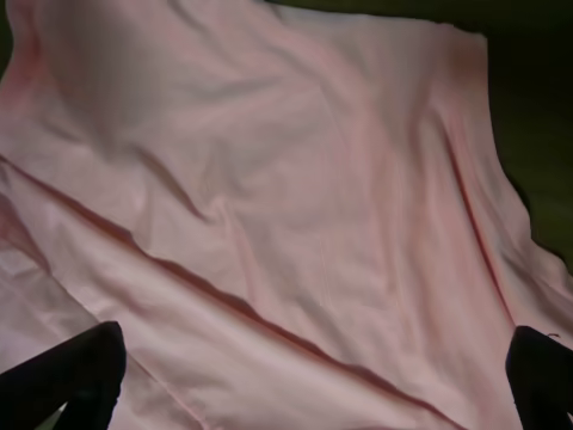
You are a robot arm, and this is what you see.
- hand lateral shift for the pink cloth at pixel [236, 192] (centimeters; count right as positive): -6
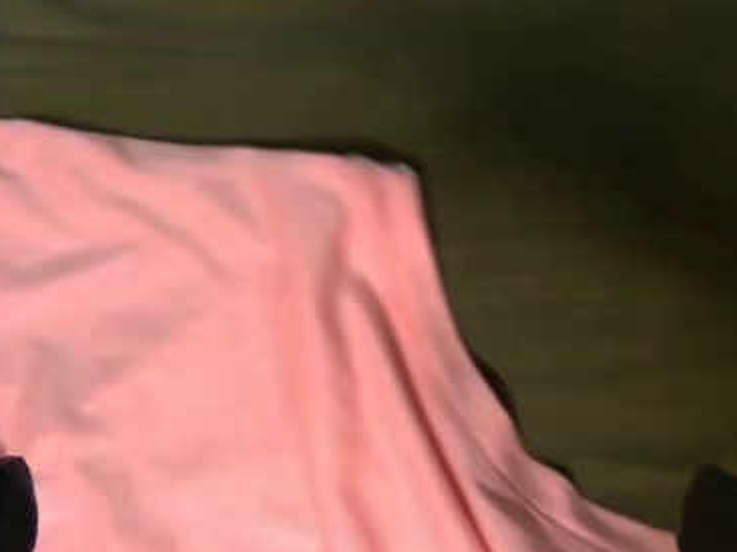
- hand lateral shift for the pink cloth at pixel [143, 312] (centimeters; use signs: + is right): -10
